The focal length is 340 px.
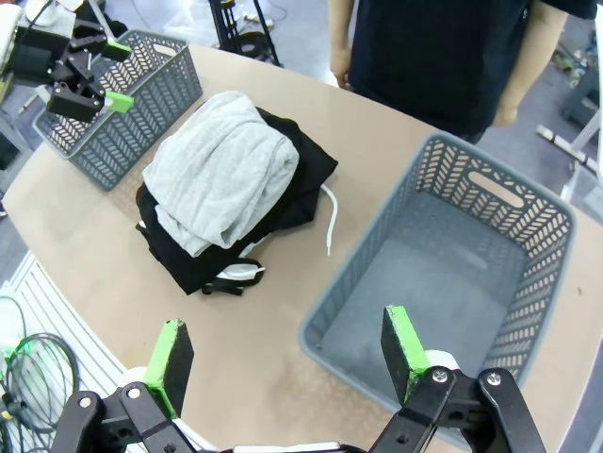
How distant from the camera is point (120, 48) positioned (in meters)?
0.348

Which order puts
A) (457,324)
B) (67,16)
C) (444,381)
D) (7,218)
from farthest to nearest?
(7,218) → (457,324) → (67,16) → (444,381)

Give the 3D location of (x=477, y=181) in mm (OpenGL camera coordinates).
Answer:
(275, 83, -485)

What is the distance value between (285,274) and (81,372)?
1.665 ft

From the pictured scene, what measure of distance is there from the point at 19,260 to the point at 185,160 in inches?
78.38

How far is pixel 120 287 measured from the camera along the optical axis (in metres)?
0.485

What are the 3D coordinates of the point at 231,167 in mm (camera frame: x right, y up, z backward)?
(-81, 77, -384)

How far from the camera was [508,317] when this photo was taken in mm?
391

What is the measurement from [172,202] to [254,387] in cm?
26.0

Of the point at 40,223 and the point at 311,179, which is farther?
the point at 40,223

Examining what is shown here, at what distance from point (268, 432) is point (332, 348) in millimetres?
138

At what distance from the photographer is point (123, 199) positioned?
21.73 inches

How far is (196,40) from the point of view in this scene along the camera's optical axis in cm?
208.1

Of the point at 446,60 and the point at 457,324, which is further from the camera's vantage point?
the point at 446,60

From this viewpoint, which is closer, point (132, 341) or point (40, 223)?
point (132, 341)

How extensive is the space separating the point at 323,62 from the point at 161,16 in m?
1.705

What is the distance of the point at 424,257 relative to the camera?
0.450 meters

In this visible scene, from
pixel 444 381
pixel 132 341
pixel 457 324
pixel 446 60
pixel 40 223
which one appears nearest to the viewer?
pixel 444 381

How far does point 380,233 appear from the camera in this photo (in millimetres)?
401

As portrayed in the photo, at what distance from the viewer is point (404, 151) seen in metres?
0.527

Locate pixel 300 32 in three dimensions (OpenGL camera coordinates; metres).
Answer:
(-0.011, 1.380, -2.067)

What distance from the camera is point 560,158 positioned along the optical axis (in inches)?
58.33

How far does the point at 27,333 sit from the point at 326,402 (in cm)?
71.8
